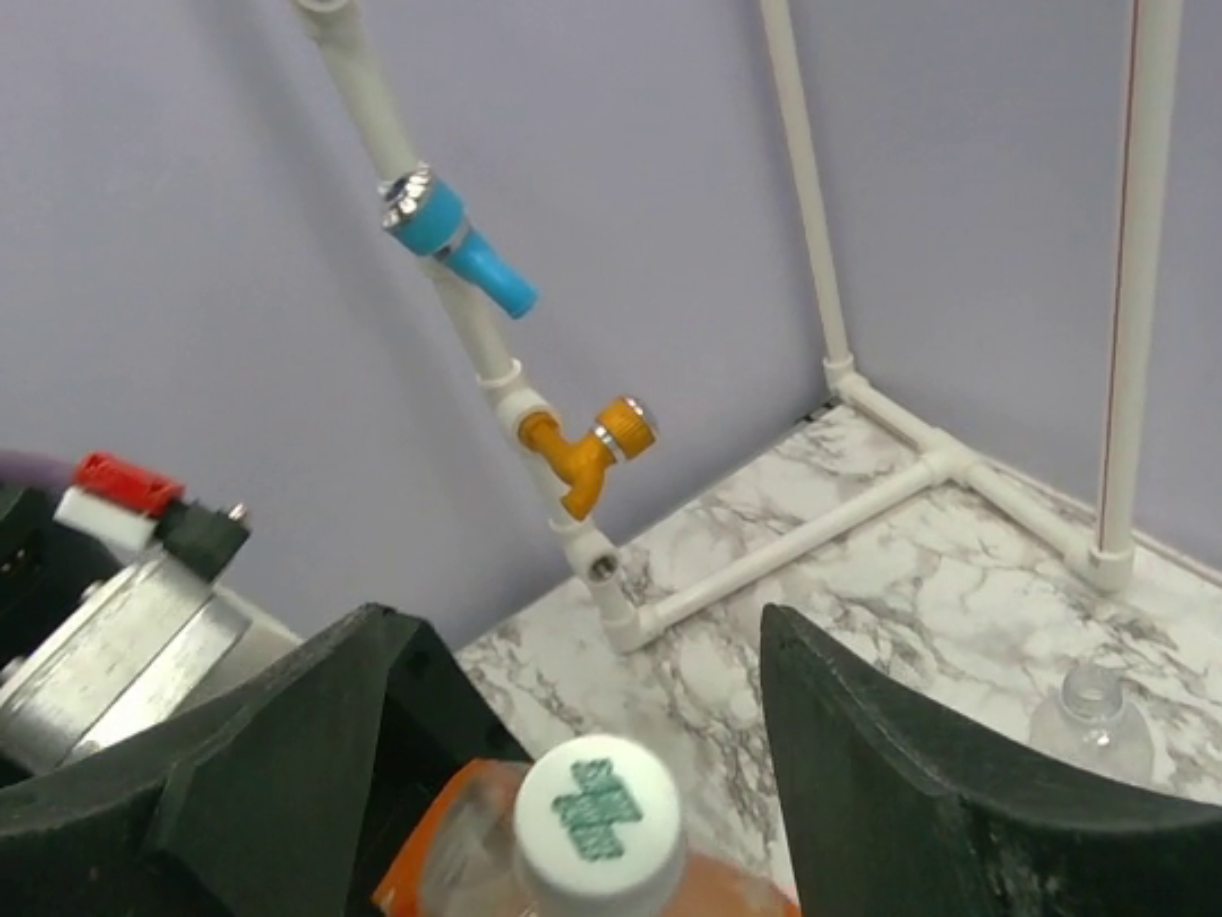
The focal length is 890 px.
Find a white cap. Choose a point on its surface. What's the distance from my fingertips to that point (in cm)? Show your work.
Where the fingertips would meet: pixel (569, 628), depth ≈ 14.9 cm
White cap: pixel (600, 811), depth ≈ 15.6 cm
Forward = object depth - fingertip depth = 15.6 - 14.9 = 0.7 cm
Right of the fingertips ≈ 0.5 cm
Down from the fingertips ≈ 3.3 cm
Total distance = √(forward² + right² + down²) = √(0.7² + 0.5² + 3.3²) = 3.4 cm
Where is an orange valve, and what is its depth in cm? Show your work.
Pixel: (625, 431)
Opposite edges: (552, 469), (644, 407)
Apparent size = √((644 - 552)² + (469 - 407)²) = 111 px
True size ≈ 7.2 cm
Depth = focal length · true size / apparent size = 890 · 7.2 / 111 = 57.7 cm
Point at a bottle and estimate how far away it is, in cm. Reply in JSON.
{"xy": [548, 884], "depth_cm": 15.2}
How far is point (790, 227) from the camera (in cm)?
91.0
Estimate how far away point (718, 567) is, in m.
0.885
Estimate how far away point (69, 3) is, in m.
0.550
